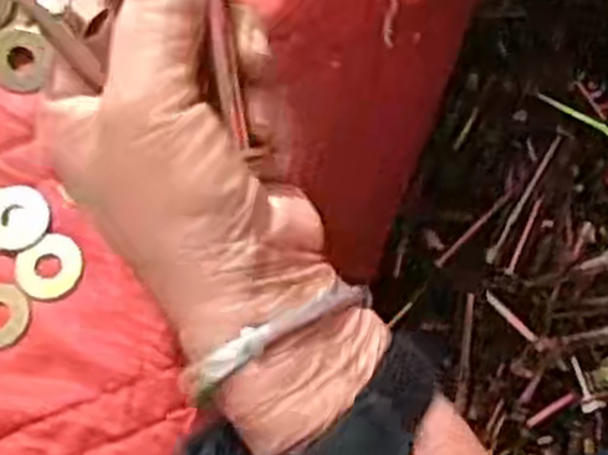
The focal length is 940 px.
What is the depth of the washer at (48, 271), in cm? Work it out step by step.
Edges: (49, 233), (48, 302)
Physical span ≈ 2.6 cm
Span in pixels = sqrt((49 - 48)^2 + (302 - 233)^2) = 69 px
Distance from the camera = focal length * physical span / span in pixels = 940 * 2.6 / 69 = 35.4 cm
